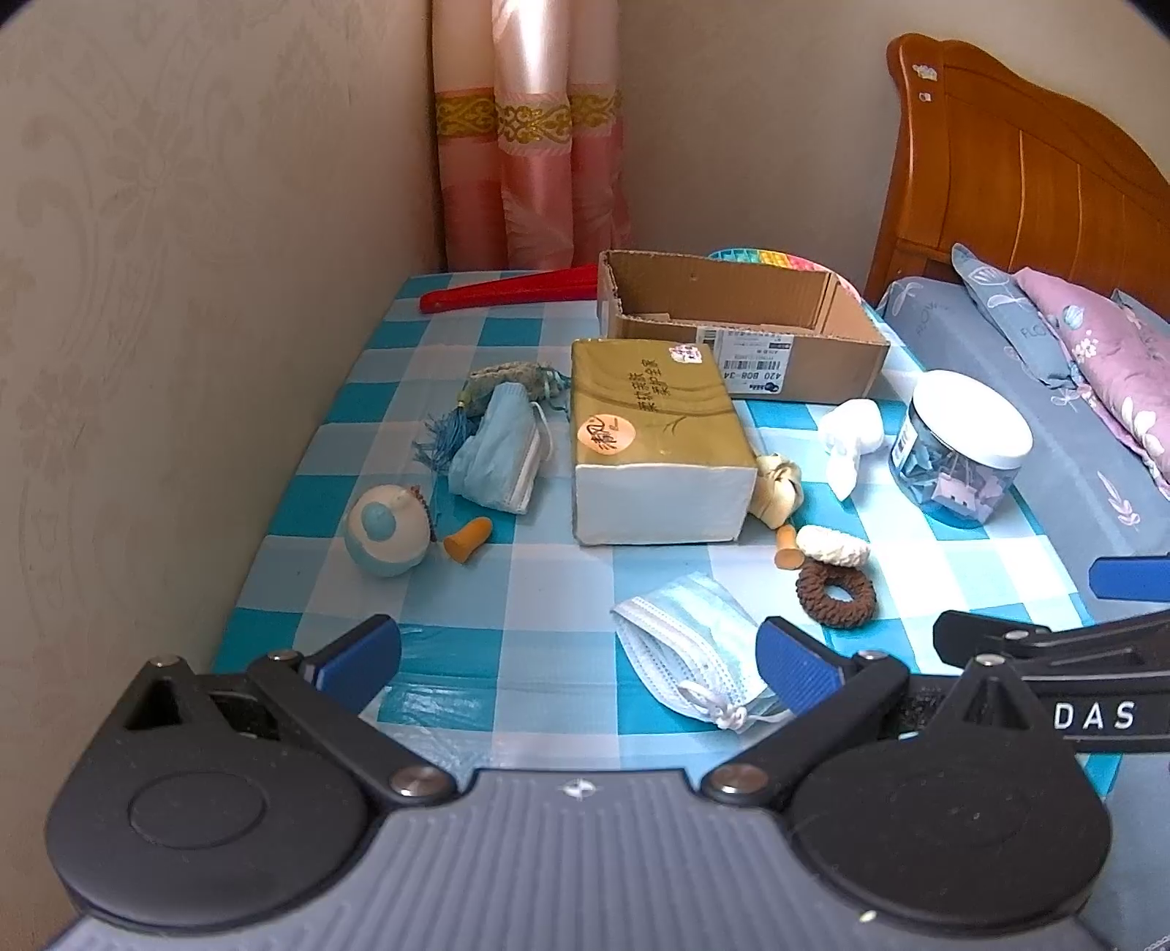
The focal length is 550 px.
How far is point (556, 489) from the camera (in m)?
0.34
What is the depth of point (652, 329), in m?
0.36
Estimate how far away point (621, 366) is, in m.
0.33
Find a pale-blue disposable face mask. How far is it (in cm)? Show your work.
Position in the image: (493, 467)
Edges: (475, 434), (541, 461)
Span in pixels = √((541 - 475)² + (461 - 434)²) = 71 px
Actual span ≈ 4.3 cm
Distance from the camera = focal length × actual span / span in pixels = 550 × 4.3 / 71 = 33.3 cm
